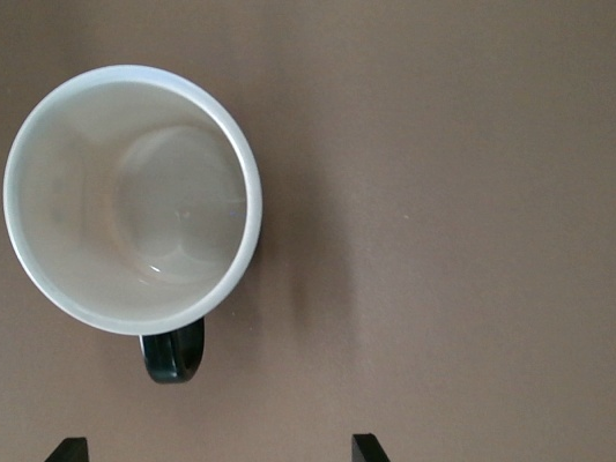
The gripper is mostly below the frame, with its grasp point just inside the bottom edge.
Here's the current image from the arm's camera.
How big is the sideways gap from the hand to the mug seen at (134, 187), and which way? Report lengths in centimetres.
left 5.2
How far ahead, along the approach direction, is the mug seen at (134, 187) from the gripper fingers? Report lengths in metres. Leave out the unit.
0.094
